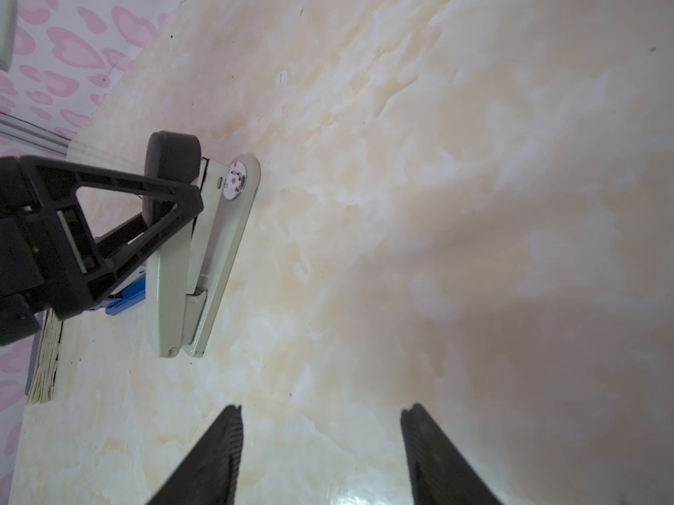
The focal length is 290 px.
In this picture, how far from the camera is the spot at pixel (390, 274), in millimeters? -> 149 mm
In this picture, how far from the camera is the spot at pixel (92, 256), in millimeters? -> 138 mm
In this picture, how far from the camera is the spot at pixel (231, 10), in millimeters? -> 284 mm
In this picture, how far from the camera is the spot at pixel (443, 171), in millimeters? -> 143 mm
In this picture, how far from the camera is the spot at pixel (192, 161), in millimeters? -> 182 mm
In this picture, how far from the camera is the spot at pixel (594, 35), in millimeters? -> 119 mm
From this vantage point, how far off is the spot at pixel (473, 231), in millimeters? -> 131 mm
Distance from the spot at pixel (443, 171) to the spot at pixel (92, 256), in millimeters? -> 176 mm
